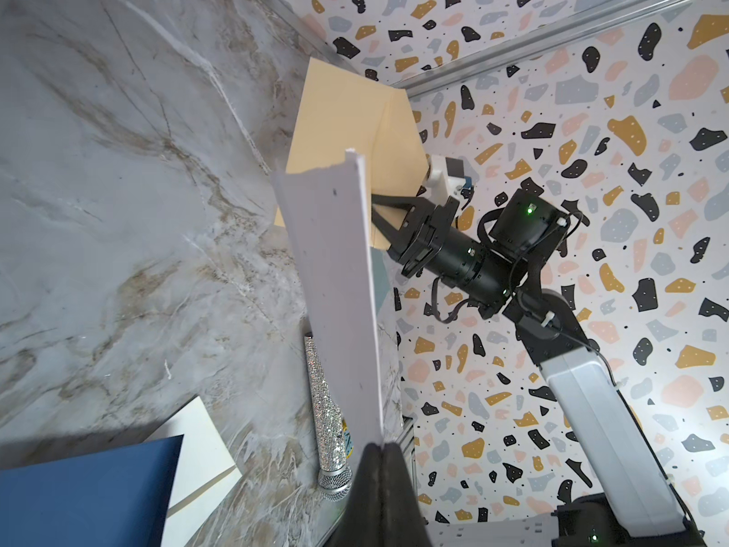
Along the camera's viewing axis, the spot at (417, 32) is 20.6 in out.
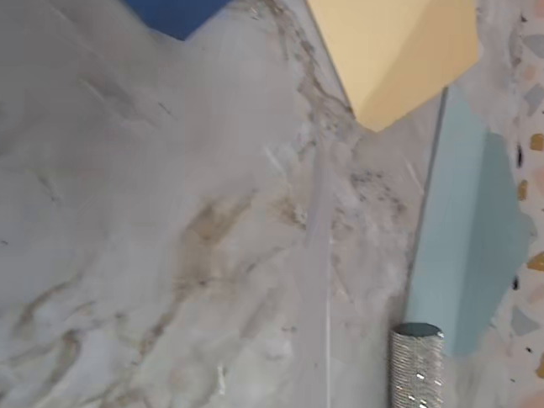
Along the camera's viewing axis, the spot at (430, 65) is 16.2 in out.
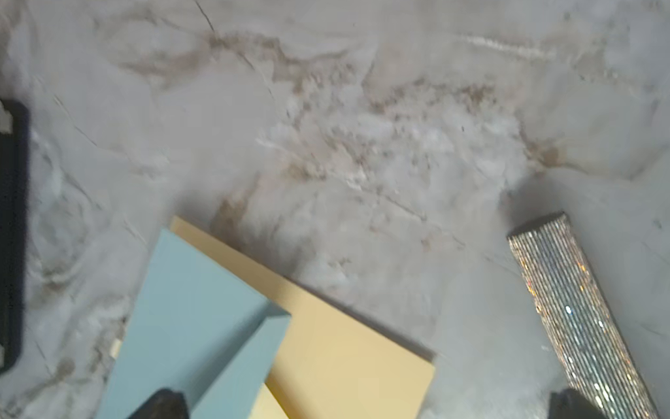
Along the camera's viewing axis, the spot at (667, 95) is 10.0 in out.
